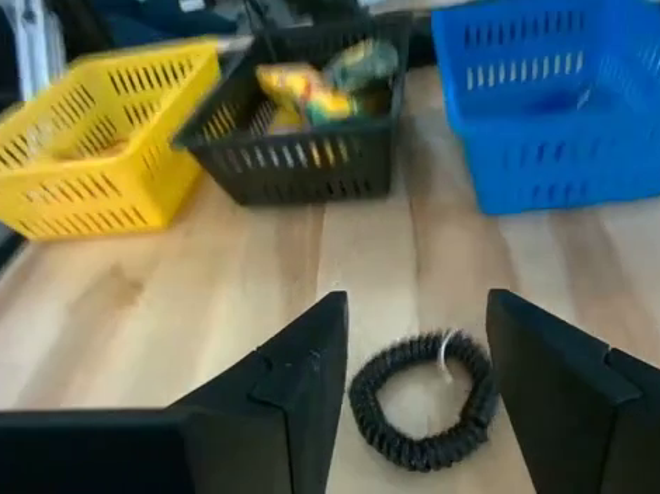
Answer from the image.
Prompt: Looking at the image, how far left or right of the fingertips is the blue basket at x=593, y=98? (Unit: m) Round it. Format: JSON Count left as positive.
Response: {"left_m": -0.12}

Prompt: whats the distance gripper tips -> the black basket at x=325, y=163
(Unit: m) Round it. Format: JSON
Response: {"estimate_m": 0.13}

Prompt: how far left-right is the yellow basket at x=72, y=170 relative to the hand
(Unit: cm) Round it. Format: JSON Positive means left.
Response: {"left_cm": 16}

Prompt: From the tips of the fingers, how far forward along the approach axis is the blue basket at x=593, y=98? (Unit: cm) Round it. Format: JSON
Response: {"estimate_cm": 21}

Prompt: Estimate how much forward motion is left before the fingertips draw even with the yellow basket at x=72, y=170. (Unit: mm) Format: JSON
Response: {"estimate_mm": 121}

